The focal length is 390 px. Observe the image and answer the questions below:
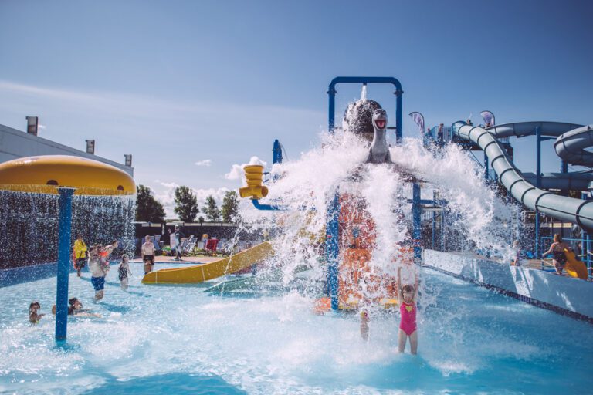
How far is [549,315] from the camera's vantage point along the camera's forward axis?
26.0 feet

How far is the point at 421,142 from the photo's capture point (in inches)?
273

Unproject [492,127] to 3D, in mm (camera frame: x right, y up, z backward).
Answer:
(9094, 3246, -18031)

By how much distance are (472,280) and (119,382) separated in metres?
10.8

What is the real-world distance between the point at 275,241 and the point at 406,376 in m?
8.29

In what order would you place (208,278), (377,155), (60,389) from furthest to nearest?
(208,278) → (377,155) → (60,389)

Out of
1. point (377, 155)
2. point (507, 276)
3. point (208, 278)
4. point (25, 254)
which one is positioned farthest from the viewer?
point (25, 254)

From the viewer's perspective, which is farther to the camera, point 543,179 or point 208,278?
point 543,179

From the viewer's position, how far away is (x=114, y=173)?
5.29 m

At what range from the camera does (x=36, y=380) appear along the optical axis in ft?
14.5

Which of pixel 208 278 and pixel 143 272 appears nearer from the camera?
pixel 208 278

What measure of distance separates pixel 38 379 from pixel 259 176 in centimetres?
389

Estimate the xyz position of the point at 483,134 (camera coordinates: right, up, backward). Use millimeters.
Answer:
(7632, 2565, -15820)

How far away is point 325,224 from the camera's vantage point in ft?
24.3

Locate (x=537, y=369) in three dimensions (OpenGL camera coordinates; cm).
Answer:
(307, -221, -496)

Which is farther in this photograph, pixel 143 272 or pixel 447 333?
pixel 143 272

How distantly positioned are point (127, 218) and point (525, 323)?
17552 mm

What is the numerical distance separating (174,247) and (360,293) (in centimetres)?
1459

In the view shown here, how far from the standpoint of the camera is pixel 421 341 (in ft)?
19.8

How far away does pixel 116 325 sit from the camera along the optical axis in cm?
697

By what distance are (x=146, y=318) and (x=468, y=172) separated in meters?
6.55

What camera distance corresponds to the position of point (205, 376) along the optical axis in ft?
15.4

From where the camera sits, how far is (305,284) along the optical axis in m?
11.8
